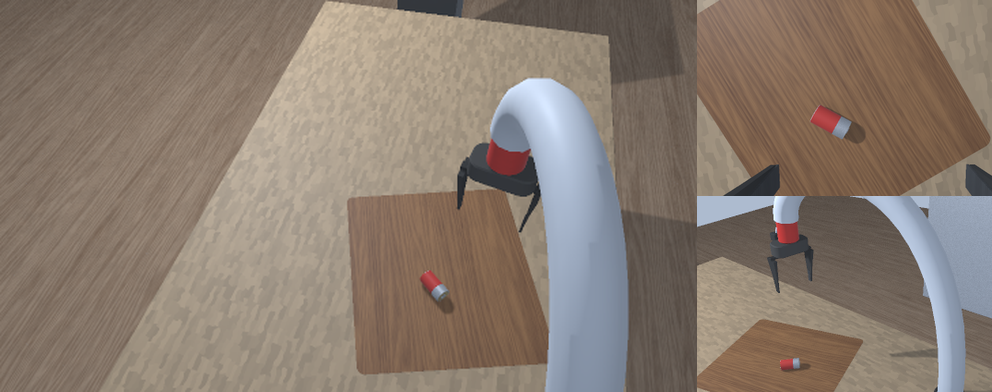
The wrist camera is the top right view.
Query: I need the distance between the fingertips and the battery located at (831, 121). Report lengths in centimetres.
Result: 24.8
